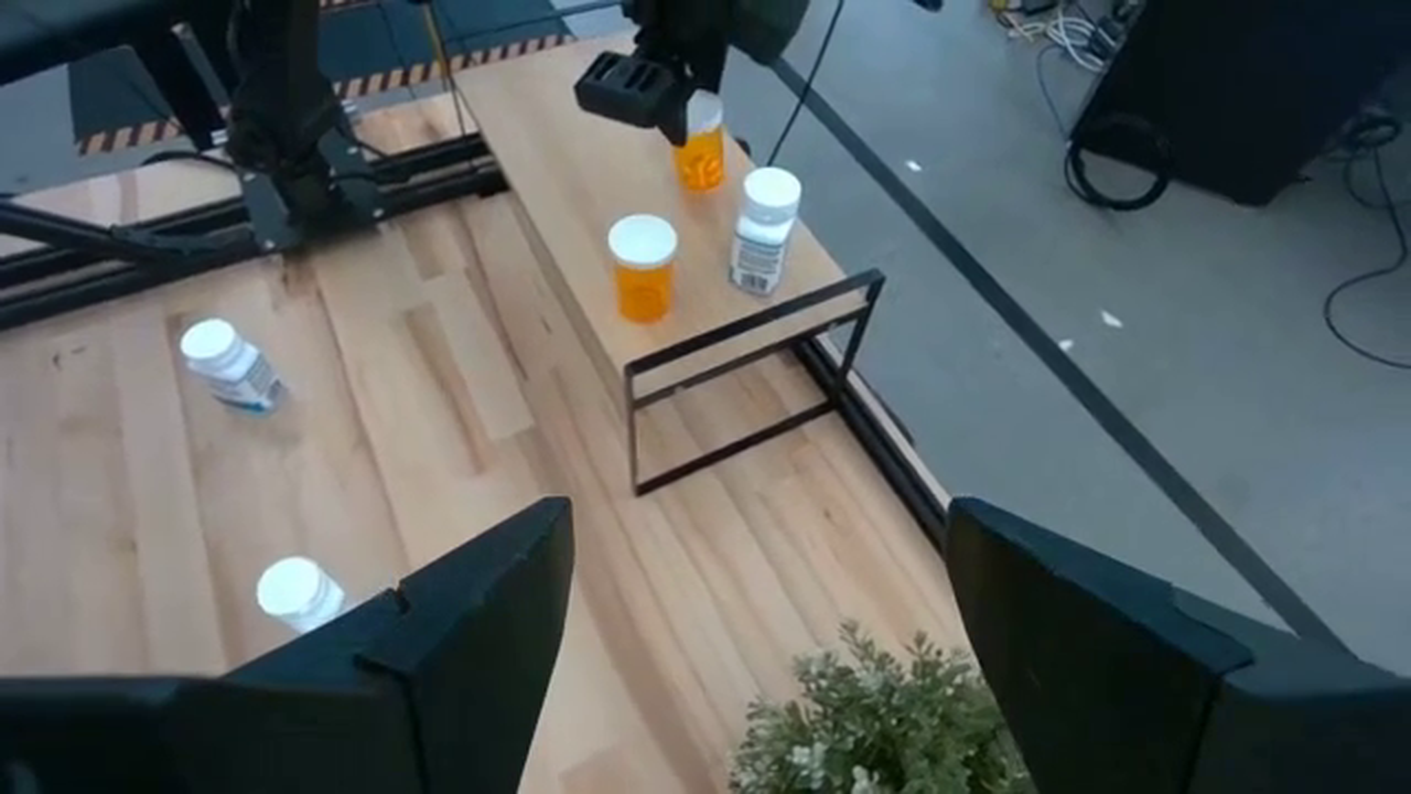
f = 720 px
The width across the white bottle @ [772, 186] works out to 4 centimeters.
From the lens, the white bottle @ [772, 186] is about 48 centimeters away.
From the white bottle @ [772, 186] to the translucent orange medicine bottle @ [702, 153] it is 9 centimeters.
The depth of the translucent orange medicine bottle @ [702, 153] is 54 centimeters.
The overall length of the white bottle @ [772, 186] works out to 9 centimeters.
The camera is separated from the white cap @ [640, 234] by 48 centimeters.
